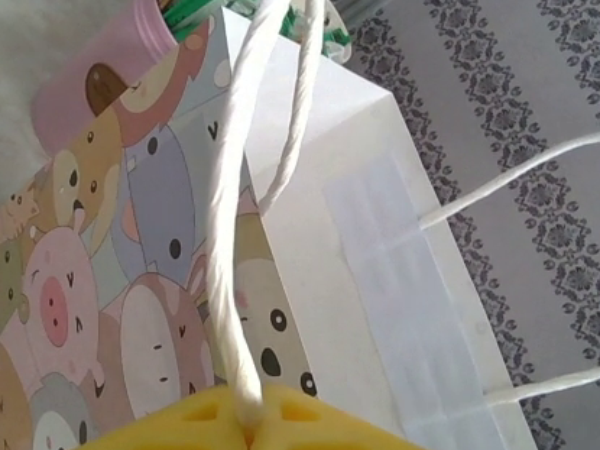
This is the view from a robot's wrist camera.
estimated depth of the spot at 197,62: 6.0 in
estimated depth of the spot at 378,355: 10.5 in
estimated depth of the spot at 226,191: 3.4 in
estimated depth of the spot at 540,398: 30.8 in
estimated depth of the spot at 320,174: 10.6 in
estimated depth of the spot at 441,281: 9.9 in
